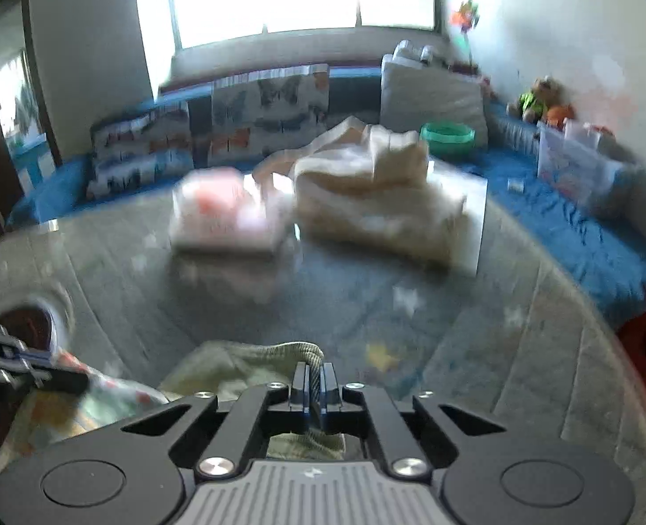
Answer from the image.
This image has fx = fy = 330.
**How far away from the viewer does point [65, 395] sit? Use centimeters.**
15.7

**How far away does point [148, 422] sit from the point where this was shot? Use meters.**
0.064

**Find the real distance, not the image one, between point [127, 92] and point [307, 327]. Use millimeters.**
2010

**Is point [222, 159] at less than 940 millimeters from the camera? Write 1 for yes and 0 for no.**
0

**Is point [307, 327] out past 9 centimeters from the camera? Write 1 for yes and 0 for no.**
1

